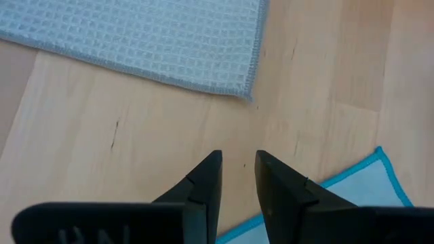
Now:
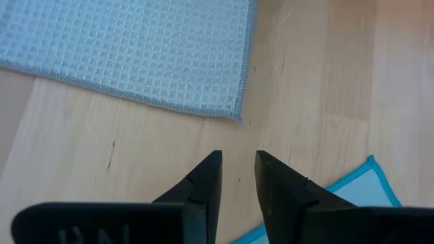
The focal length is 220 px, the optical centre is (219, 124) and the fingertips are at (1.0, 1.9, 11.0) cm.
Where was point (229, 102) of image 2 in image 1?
[239, 81]
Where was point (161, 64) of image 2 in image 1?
[170, 40]
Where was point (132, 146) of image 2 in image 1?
[137, 124]
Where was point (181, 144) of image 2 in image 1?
[188, 122]
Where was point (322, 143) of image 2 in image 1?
[330, 131]
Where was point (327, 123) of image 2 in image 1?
[337, 110]
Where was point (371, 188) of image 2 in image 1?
[377, 179]
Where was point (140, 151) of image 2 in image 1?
[145, 130]
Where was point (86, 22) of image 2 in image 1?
out of view
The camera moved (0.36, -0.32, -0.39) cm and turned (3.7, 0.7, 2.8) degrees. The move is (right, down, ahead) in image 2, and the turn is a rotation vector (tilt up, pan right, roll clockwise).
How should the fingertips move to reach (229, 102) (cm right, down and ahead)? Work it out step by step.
Same point in image 1: (239, 81)
Lens distortion: small
Without the rotation = (239, 81) rotated by (-3.7, -0.7, -2.8) degrees = (234, 95)
Shift in y = 95 − 102 = -7 px, too small to triangulate
Estimated depth ≈ 18.1 cm
Right of the camera = (x − centre x) × depth ÷ focal length = (229 − 219) × 18.1 ÷ 220 = 0.8 cm
Down from the camera = (y − centre y) × depth ÷ focal length = (102 − 124) × 18.1 ÷ 220 = -1.8 cm
From the fingertips = (right, down, depth) − fingertips = (0.8, -1.8, 18.1) − (1.0, 1.9, 11.0) = (-0.2, -3.7, 7.1) cm
Between the fingers? no
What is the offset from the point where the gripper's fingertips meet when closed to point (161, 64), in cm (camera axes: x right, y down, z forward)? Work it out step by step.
Same point in image 1: (170, 40)
Lens distortion: small
Without the rotation = (170, 40) rotated by (-3.7, -0.7, -2.8) degrees = (165, 58)
Shift in y = 58 − 64 = -6 px, too small to triangulate
Estimated depth ≈ 18.3 cm
Right of the camera = (x − centre x) × depth ÷ focal length = (161 − 219) × 18.3 ÷ 220 = -4.8 cm
Down from the camera = (y − centre y) × depth ÷ focal length = (64 − 124) × 18.3 ÷ 220 = -5.0 cm
From the fingertips = (right, down, depth) − fingertips = (-4.8, -5.0, 18.3) − (1.0, 1.9, 11.0) = (-5.8, -6.9, 7.3) cm
Between the fingers? no
